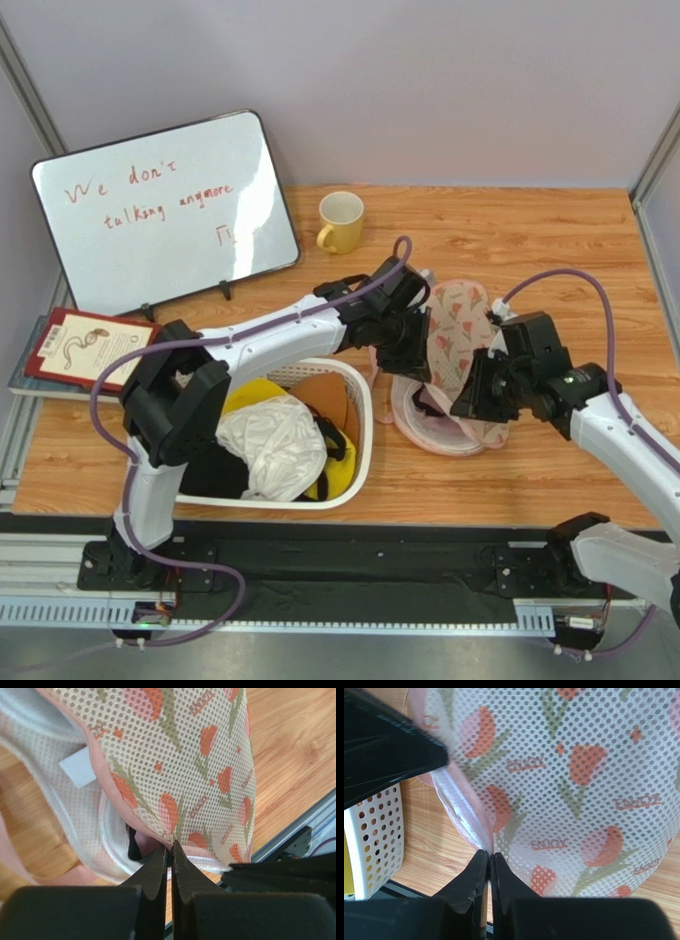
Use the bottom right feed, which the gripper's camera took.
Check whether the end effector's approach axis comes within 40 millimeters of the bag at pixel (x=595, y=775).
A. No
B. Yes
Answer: A
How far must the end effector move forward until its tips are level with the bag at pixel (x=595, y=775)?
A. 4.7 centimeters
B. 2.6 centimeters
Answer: B
